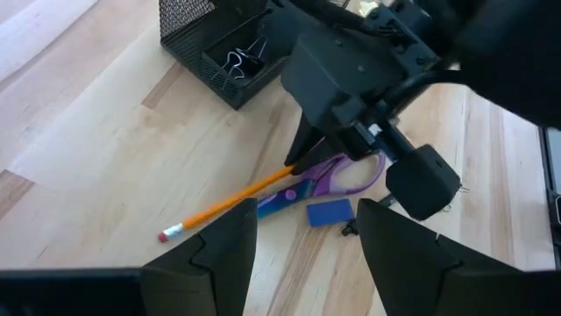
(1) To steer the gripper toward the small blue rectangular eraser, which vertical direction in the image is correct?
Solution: Down.
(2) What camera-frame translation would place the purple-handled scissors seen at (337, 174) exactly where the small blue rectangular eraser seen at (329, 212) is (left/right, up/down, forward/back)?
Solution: Left by 0.013 meters, down by 0.035 meters, back by 0.024 meters.
